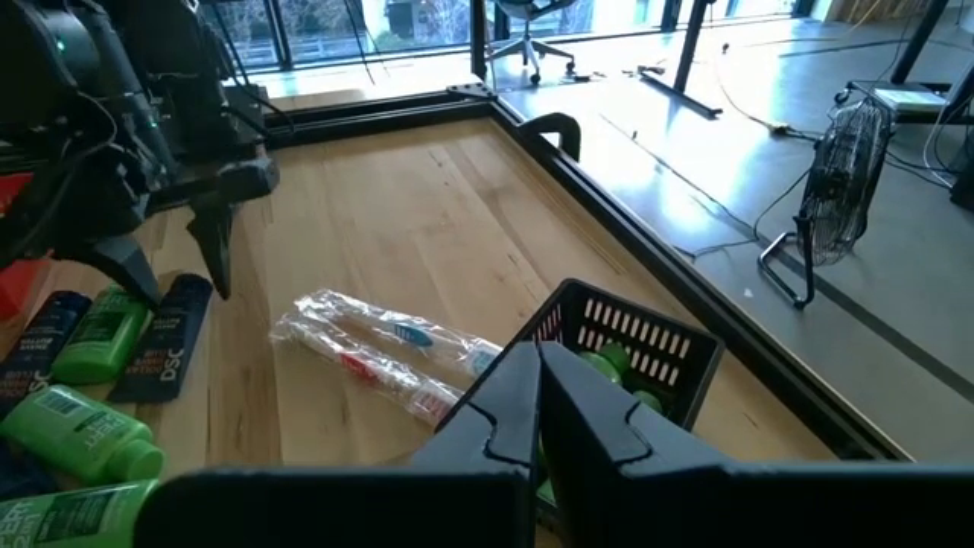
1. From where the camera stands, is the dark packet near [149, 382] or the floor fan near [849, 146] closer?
I'd say the dark packet.
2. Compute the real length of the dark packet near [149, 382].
Roughly 10.3 cm.
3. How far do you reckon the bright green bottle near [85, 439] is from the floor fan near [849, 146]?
Around 192.0 cm.
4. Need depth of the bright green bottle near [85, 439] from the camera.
Estimated at 27.7 cm.
